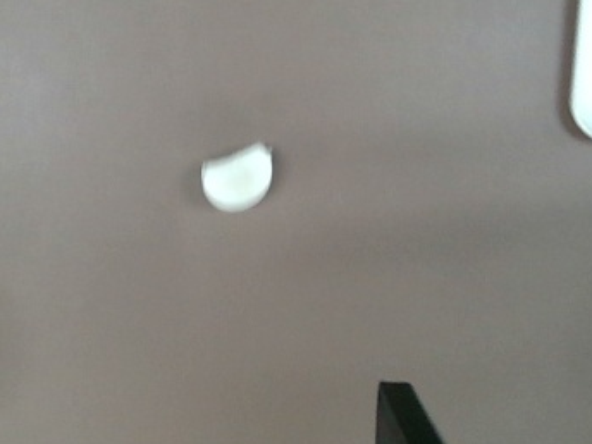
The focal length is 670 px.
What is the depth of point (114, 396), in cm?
59.8
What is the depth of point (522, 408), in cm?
61.3
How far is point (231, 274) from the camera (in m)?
0.593
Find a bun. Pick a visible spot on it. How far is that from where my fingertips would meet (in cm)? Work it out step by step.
Where the fingertips would meet: at (180, 421), depth ≈ 16.4 cm
Bun: at (240, 178), depth ≈ 56.4 cm
Ahead = object depth - fingertip depth = 56.4 - 16.4 = 40.0 cm
Right of the fingertips ≈ 2.5 cm
Down from the fingertips ≈ -5.5 cm
Distance = √(ahead² + right² + down²) = √(40.0² + 2.5² + (-5.5)²) = 40.5 cm
